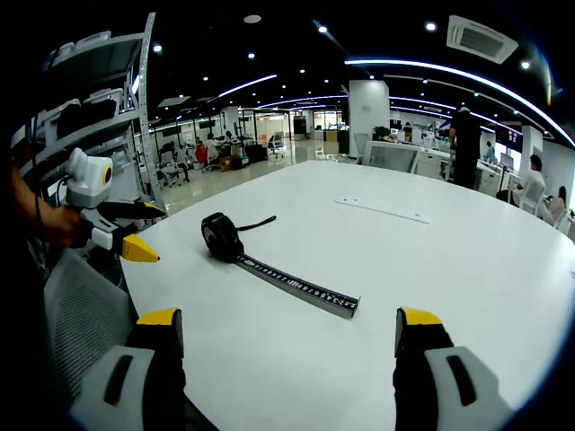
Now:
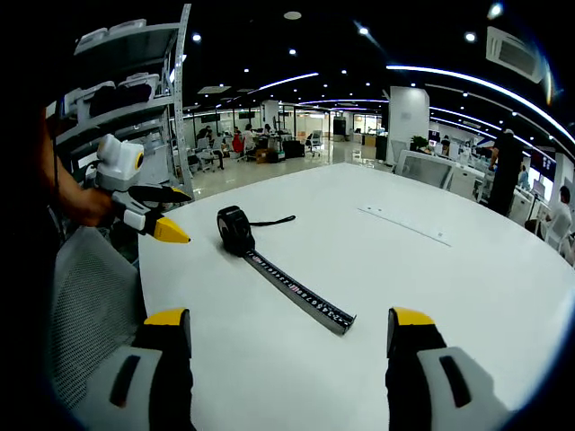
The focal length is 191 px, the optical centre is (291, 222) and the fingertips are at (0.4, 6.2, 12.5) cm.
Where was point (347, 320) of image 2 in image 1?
[353, 303]
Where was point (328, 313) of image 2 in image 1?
[333, 300]
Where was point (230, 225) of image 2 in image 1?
[217, 232]
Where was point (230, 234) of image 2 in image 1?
[218, 242]
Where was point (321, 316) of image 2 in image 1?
[326, 304]
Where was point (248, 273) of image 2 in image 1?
[241, 277]
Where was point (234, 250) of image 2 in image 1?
[224, 256]
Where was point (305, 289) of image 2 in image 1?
[305, 282]
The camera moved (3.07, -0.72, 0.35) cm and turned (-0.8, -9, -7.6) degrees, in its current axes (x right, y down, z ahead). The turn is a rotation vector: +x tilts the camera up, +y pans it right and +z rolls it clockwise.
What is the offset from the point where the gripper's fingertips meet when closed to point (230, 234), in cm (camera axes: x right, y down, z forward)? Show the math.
Same point in image 1: (218, 242)
Lens distortion: too large to triangulate
Depth by eye ~ 35.2 cm
Right of the camera ~ -11.7 cm
Down from the camera ~ 2.3 cm
Offset = (right, down, depth) - fingertips = (-11.7, 2.3, 35.2) - (0.4, 6.2, 12.5) = (-12.1, -3.9, 22.7) cm
Between the fingers? no
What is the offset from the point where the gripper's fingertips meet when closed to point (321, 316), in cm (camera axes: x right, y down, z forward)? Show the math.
Same point in image 1: (326, 304)
Lens distortion: small
Corrected for the turn = (326, 304) rotated by (0.8, 9, 7.6) degrees = (346, 310)
Parallax in x = 346 - 321 = 25 px
Pixels from centre = 346 - 291 = 55 px
Depth = (focal length * move right - pixels from centre * move ahead) / parallax = (191 * 3.07 - 55 * 0.35) / 25 = (586.37 - 19.25) / 25 = 567.12 / 25 = 22.7 cm
Right of the camera ~ 3.9 cm
Down from the camera ~ 12.4 cm
Offset = (right, down, depth) - fingertips = (3.9, 12.4, 22.7) - (0.4, 6.2, 12.5) = (3.5, 6.2, 10.2) cm
Between the fingers? no
